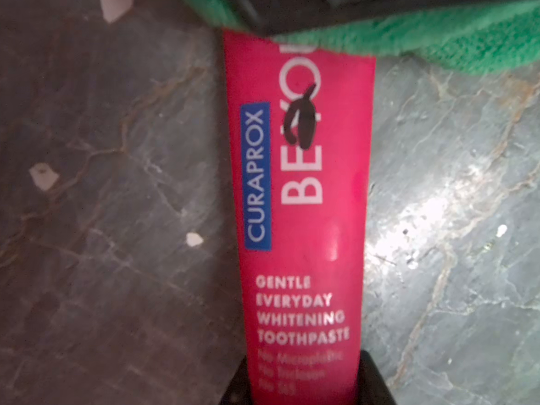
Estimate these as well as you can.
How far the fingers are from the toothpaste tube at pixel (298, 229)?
5.0 centimeters
